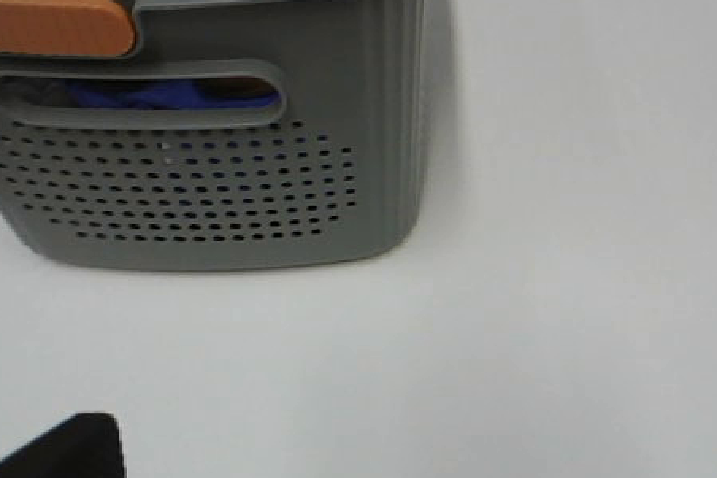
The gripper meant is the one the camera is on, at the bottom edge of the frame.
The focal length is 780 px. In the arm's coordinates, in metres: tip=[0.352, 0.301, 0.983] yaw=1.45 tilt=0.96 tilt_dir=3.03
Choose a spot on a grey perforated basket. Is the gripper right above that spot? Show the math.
Grey perforated basket: pixel (197, 185)
Spot straight below the gripper: below the picture
Offset right in the picture ≈ -0.113 m
Offset up in the picture ≈ 0.205 m
Picture right, in the arm's axes = (cos(yaw), sin(yaw)) = (cos(1.45), sin(1.45)) = (0.121, 0.993)
Picture up, in the arm's axes = (-sin(yaw), cos(yaw)) = (-0.993, 0.121)
Move = offset right × picture right + offset up × picture up = -0.113 × (0.121, 0.993) + 0.205 × (-0.993, 0.121) = (-0.217, -0.087) m
Target = tip + move = (0.352, 0.301) + (-0.217, -0.087) = (0.135, 0.214) m
Length of the move = √((-0.217)² + (-0.087)²) = 0.234 m
Lined up (within 0.02 m)? 0.234 ≥ 0.02, so no
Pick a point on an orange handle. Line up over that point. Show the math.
Orange handle: pixel (21, 18)
Spot straight below the gripper: below the picture
Offset right in the picture ≈ -0.148 m
Offset up in the picture ≈ 0.193 m
Picture right, in the arm's axes = (cos(yaw), sin(yaw)) = (cos(1.45), sin(1.45)) = (0.121, 0.993)
Picture up, in the arm's axes = (-sin(yaw), cos(yaw)) = (-0.993, 0.121)
Move = offset right × picture right + offset up × picture up = -0.148 × (0.121, 0.993) + 0.193 × (-0.993, 0.121) = (-0.210, -0.124) m
Target = tip + move = (0.352, 0.301) + (-0.210, -0.124) = (0.142, 0.177) m
Length of the move = √((-0.210)² + (-0.124)²) = 0.244 m
Lined up already (within 0.02 m)? 0.244 ≥ 0.02, so no
